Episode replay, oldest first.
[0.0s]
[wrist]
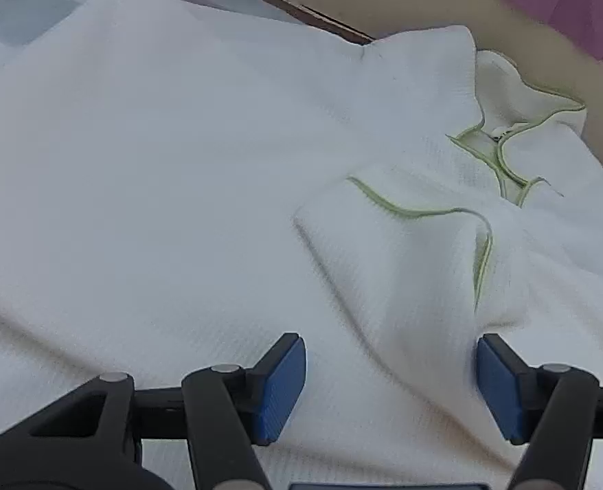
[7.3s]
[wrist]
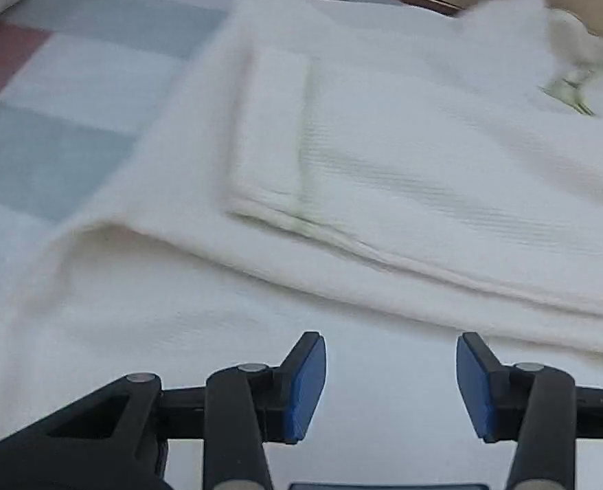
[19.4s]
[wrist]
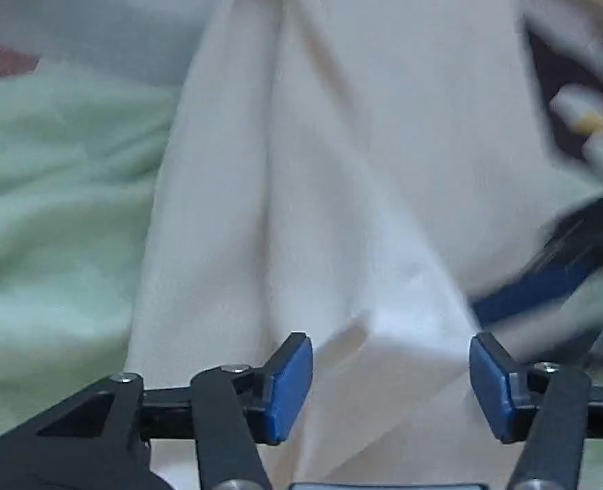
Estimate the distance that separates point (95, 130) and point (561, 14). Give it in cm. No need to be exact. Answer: around 56 centimetres
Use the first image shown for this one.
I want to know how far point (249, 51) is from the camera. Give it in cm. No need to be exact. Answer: around 26 centimetres
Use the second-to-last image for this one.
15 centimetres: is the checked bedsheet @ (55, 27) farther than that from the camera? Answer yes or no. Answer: yes
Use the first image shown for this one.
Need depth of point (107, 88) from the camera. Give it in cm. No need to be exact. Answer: around 20 centimetres
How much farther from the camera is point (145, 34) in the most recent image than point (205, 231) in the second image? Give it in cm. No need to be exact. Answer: 12 centimetres
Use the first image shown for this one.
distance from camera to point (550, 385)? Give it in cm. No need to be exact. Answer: around 9 centimetres
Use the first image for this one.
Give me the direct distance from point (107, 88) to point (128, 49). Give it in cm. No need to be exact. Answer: around 3 centimetres
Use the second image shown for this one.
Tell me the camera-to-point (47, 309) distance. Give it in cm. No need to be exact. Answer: around 18 centimetres
